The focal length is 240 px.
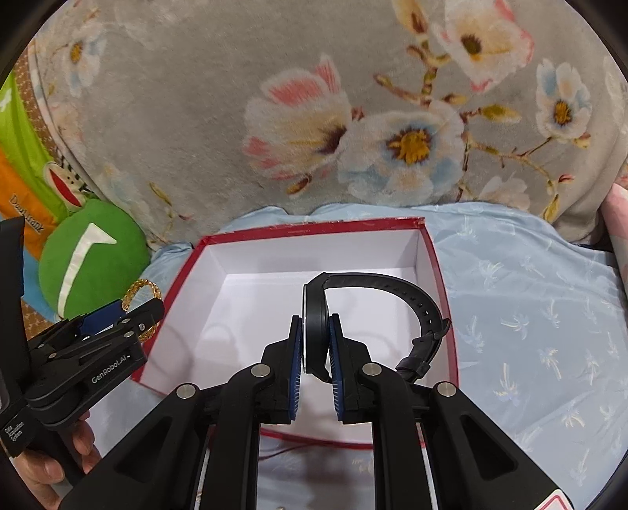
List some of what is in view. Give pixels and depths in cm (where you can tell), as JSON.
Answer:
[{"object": "bangle", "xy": [142, 289]}, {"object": "black watch", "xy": [315, 326], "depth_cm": 10.2}, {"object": "light blue sheet", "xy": [529, 298]}]

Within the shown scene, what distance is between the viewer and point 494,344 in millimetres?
239

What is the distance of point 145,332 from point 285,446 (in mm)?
187

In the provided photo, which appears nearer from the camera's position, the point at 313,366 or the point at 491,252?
the point at 313,366

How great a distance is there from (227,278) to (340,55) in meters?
0.391

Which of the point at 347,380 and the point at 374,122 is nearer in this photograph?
the point at 347,380

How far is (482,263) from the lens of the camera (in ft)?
1.011

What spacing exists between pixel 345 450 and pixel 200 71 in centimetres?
49.8

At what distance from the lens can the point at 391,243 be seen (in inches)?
12.24

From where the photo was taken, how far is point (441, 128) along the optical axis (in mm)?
283

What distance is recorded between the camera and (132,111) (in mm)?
265

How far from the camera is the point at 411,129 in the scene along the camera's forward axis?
29.5 centimetres

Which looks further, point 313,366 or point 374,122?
point 374,122

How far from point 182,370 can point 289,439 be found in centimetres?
18.1

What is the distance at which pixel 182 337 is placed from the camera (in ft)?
0.976

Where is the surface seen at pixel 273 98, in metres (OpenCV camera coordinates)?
(-0.057, -0.225, 0.273)

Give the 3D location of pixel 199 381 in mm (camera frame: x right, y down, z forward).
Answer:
(-159, 162, 278)

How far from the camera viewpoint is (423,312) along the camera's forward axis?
0.121 m
